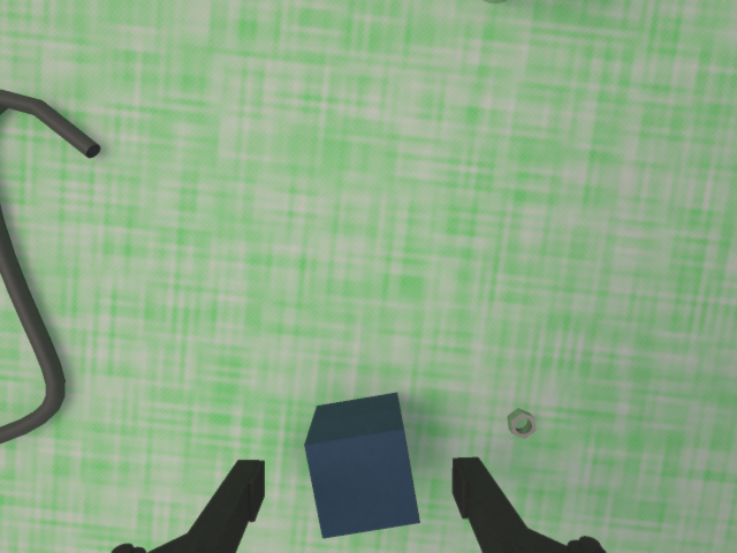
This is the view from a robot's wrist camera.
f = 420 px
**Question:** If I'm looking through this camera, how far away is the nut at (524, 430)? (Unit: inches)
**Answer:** 6.8 inches.

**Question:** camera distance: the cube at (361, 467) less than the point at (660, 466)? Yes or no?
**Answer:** Yes.

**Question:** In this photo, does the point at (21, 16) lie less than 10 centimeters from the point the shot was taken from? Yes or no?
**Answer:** No.

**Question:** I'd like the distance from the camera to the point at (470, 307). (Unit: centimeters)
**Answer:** 17.0 centimeters.

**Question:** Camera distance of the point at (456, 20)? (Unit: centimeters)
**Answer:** 16.0 centimeters.

